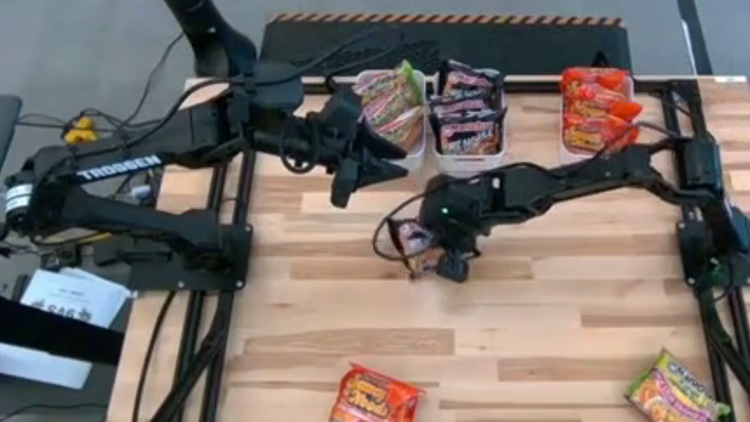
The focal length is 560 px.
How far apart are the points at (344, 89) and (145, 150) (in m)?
0.243
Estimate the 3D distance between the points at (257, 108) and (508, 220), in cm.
38.2
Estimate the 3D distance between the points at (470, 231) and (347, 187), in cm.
29.4
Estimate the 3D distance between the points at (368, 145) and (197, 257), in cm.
36.8
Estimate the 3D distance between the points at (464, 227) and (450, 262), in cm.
6.1
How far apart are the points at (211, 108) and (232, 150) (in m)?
0.058
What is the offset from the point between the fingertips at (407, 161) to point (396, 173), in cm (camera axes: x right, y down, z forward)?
-1.2, 1.7, -2.3
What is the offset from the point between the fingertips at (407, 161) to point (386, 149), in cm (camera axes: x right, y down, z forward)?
-3.0, -1.7, 0.8
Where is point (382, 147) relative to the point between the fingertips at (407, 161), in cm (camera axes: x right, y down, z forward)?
-3.5, -2.0, 0.6
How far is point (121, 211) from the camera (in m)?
0.791
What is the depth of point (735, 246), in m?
0.887
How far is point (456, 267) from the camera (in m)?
0.908
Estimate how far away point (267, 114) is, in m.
0.641
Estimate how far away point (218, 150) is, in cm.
65.8
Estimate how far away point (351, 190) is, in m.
0.673
